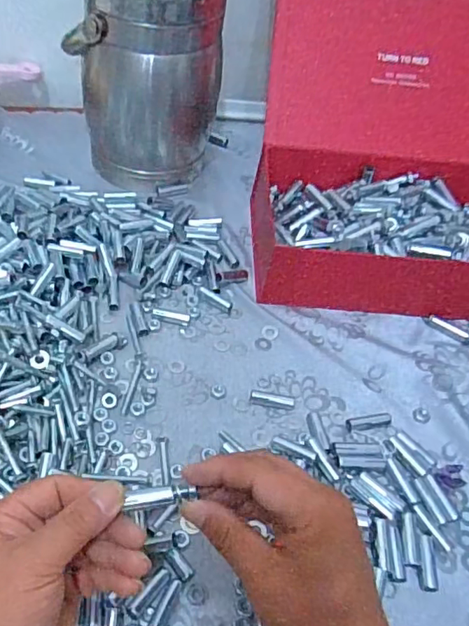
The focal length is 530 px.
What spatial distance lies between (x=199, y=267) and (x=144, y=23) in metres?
0.26

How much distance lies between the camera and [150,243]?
58.4cm

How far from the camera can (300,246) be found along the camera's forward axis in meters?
0.57

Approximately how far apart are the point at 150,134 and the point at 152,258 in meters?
0.17

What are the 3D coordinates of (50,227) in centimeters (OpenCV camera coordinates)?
(-19.8, -8.9, 55.2)

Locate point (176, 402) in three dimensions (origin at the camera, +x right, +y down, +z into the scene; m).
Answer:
(-0.053, 0.081, 0.466)

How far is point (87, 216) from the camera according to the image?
0.58m

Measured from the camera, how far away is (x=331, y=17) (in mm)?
649

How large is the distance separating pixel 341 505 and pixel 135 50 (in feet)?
1.68

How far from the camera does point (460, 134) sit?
2.234 feet

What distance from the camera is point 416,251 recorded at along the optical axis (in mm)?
578

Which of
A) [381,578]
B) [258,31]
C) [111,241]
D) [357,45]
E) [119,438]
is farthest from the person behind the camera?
[258,31]

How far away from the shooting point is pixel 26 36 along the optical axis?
72.1cm

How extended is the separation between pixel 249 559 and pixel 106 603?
125mm

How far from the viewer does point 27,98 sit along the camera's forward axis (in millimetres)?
771

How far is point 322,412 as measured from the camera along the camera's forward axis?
19.22 inches

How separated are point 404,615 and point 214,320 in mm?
301

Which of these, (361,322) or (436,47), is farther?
(436,47)

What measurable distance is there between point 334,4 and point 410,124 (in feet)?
0.52

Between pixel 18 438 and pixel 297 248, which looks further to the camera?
pixel 297 248

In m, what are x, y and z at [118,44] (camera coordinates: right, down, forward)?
(-0.125, -0.280, 0.575)

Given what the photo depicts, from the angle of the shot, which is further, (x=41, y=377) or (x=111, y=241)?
(x=111, y=241)

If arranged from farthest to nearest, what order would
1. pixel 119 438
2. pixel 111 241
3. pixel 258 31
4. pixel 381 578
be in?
pixel 258 31
pixel 111 241
pixel 119 438
pixel 381 578
